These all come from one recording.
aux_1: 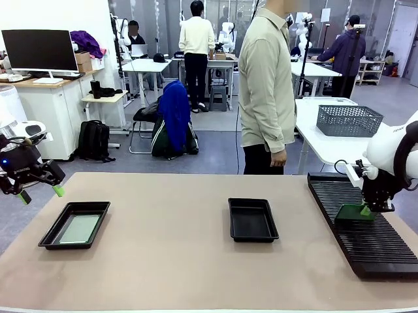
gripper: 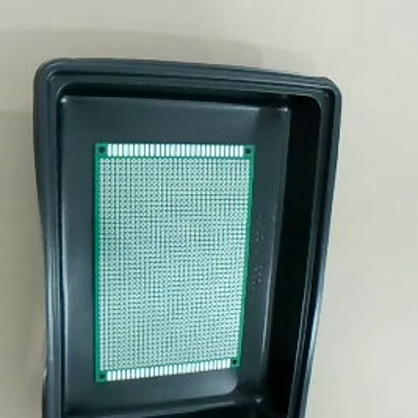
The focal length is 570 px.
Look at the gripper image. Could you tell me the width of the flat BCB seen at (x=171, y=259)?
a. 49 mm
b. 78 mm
b
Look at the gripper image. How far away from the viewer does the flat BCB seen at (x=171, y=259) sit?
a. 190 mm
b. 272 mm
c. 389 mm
b
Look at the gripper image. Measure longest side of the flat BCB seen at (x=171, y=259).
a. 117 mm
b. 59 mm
a
